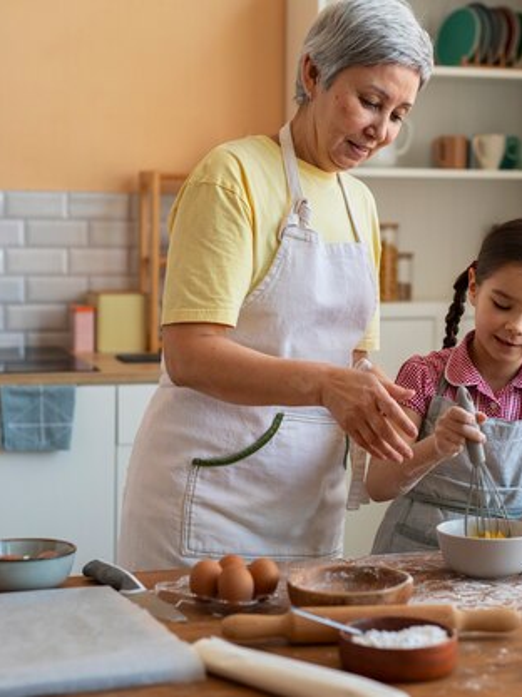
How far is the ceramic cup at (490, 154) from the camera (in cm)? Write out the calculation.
Endpoints: (488, 133), (488, 170)
Actual size ~ 12.5 cm
Size in the image = 170 - 133 = 37 px
Focal length ~ 1360 px
Depth = focal length * actual size / size in the image = 1360 * 12.5 / 37 = 459.5 cm
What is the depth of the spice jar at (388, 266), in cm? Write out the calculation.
Endpoints: (388, 222), (388, 301)
Actual size ~ 27.0 cm
Size in the image = 301 - 222 = 79 px
Depth = focal length * actual size / size in the image = 1360 * 27.0 / 79 = 464.8 cm
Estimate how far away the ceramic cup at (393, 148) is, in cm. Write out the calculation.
Endpoints: (412, 123), (369, 167)
Actual size ~ 20.5 cm
Size in the image = sqrt((412 - 369)**2 + (167 - 123)**2) = 62 px
Depth = focal length * actual size / size in the image = 1360 * 20.5 / 62 = 449.7 cm
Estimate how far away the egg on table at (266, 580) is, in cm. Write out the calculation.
Endpoints: (261, 557), (269, 595)
Actual size ~ 5.4 cm
Size in the image = sqrt((269 - 261)**2 + (595 - 557)**2) = 39 px
Depth = focal length * actual size / size in the image = 1360 * 5.4 / 39 = 188.3 cm
